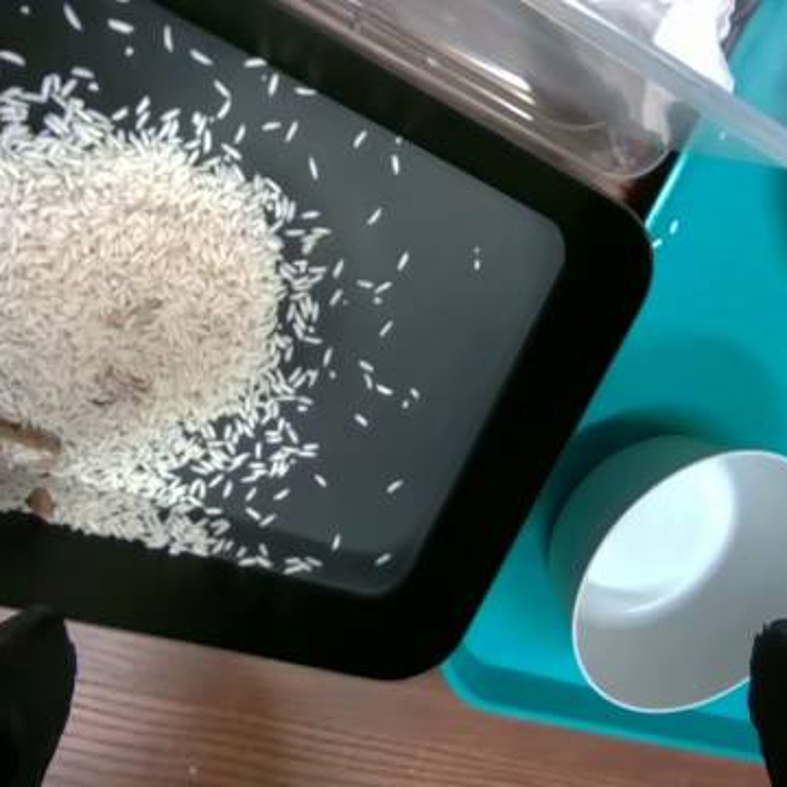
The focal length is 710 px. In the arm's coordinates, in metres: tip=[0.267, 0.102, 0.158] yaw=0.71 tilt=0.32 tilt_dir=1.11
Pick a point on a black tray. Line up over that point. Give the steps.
Black tray: at (508, 335)
Where the gripper would land: (272, 341)
Gap right in the picture ~ 0.090 m
Gap up in the picture ~ -0.003 m
Picture right, in the arm's axes = (cos(yaw), sin(yaw)) = (cos(0.71), sin(0.71)) = (0.758, 0.652)
Picture up, in the arm's axes = (-sin(yaw), cos(yaw)) = (-0.652, 0.758)
Move = gap right * picture right + gap up * picture up = 0.090 * (0.758, 0.652) + (-0.003) * (-0.652, 0.758) = (0.070, 0.056) m
Goal = tip + move = (0.267, 0.102) + (0.070, 0.056) = (0.337, 0.158) m
Distance to move = sqrt(0.070**2 + 0.056**2) = 0.090 m
Lined up already (within 0.02 m)? 0.090 >= 0.02, so no
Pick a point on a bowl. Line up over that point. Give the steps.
Bowl: at (691, 527)
Where the gripper would land: (272, 341)
Gap right in the picture ~ 0.185 m
Gap up in the picture ~ -0.099 m
Picture right, in the arm's axes = (cos(yaw), sin(yaw)) = (cos(0.71), sin(0.71)) = (0.758, 0.652)
Picture up, in the arm's axes = (-sin(yaw), cos(yaw)) = (-0.652, 0.758)
Move = gap right * picture right + gap up * picture up = 0.185 * (0.758, 0.652) + (-0.099) * (-0.652, 0.758) = (0.205, 0.046) m
Goal = tip + move = (0.267, 0.102) + (0.205, 0.046) = (0.472, 0.148) m
Distance to move = sqrt(0.205**2 + 0.046**2) = 0.210 m
Lined up already (within 0.02 m)? 0.210 >= 0.02, so no
